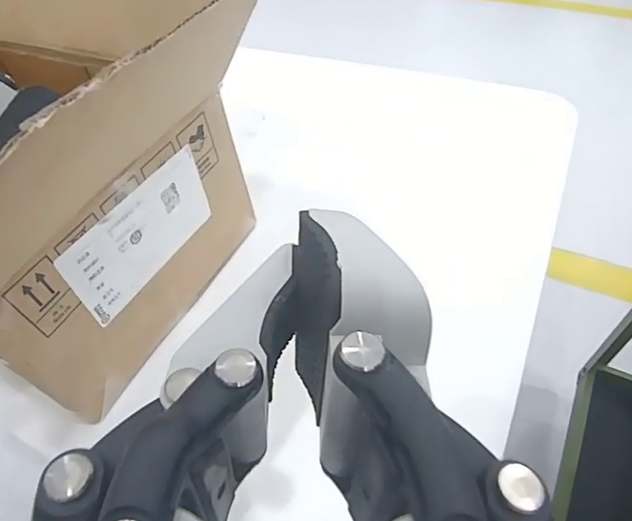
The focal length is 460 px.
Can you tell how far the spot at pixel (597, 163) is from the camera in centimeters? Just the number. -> 137.1
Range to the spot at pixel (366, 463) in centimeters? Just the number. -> 8.1
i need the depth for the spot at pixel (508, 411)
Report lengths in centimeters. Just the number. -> 33.2
